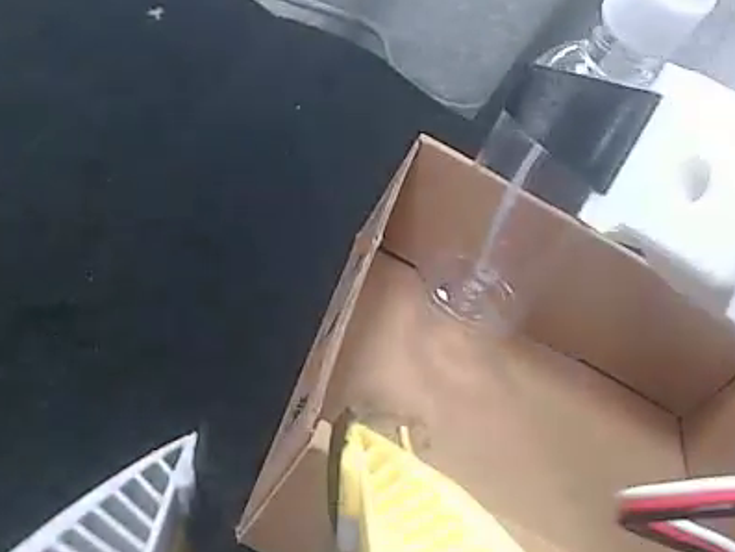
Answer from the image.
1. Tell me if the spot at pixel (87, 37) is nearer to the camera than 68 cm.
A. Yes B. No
A
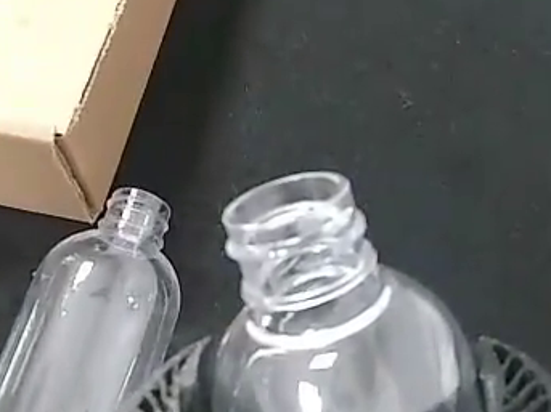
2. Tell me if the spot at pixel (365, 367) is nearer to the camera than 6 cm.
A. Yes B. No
B
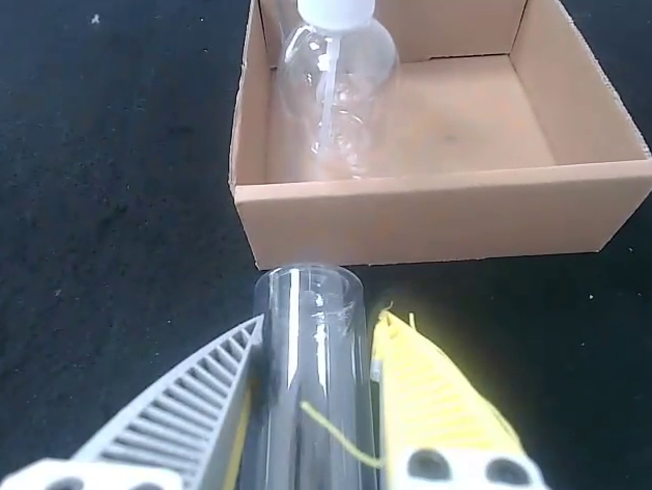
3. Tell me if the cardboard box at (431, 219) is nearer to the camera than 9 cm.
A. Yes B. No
B
